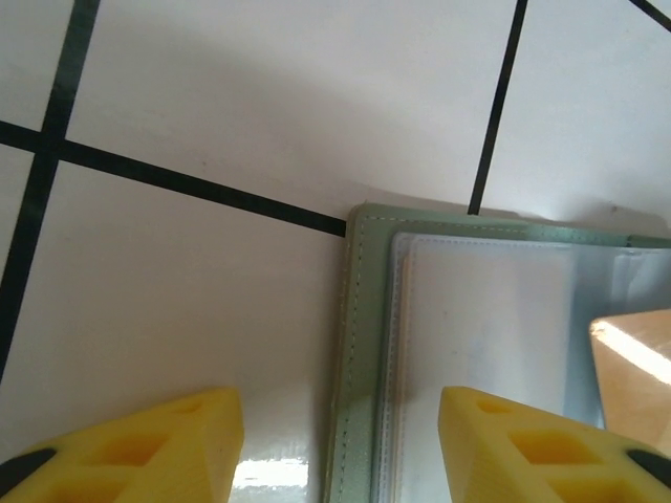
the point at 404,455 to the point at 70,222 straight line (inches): 3.7
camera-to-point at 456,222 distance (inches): 4.4
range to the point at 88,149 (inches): 3.1
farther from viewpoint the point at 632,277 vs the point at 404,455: point at 632,277
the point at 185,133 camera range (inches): 3.4
